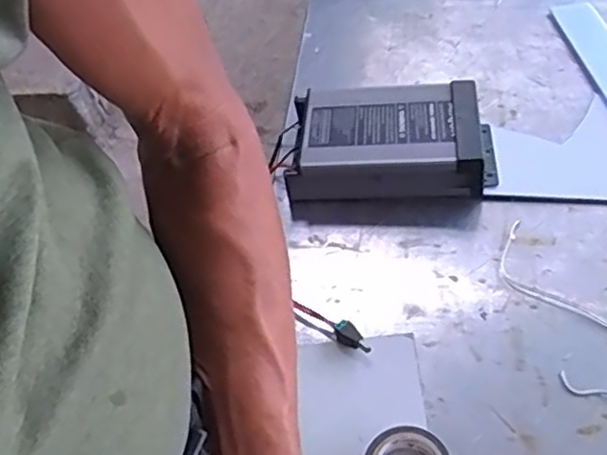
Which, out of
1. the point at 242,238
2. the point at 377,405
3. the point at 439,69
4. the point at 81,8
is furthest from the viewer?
the point at 439,69

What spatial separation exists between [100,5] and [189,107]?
0.08 m

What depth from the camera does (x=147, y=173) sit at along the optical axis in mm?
369

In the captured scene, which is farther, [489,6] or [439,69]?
[489,6]

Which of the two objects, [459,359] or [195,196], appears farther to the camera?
[459,359]

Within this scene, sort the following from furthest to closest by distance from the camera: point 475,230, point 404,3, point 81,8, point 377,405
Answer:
point 404,3, point 475,230, point 377,405, point 81,8

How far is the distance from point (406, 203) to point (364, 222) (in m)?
0.04

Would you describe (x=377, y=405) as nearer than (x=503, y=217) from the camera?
Yes

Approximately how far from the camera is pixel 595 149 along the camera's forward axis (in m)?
0.60

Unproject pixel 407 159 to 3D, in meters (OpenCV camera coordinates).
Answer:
(0.091, -0.060, 0.552)

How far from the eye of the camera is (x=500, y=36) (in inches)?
29.34

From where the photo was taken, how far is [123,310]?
0.27 metres

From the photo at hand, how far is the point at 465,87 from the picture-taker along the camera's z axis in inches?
23.58

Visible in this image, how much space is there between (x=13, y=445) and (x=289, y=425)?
140 mm

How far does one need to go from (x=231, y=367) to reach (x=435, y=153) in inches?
11.75

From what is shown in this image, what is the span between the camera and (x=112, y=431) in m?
0.25

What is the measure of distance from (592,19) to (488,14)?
0.413 ft

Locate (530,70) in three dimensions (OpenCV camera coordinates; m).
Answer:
(0.253, -0.175, 0.688)

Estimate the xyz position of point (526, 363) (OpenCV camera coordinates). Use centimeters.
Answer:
(16.7, 10.1, 47.6)

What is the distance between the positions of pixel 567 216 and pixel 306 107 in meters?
0.26

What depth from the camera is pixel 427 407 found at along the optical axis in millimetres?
466

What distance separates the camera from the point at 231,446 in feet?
1.07

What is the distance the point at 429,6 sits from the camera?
2.572ft
